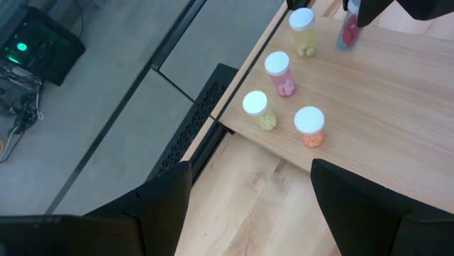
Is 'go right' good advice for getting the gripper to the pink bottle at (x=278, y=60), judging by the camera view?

yes

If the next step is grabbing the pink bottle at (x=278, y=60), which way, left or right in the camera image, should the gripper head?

right

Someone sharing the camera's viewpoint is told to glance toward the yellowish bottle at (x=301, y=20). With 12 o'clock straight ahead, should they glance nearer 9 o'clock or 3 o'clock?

3 o'clock

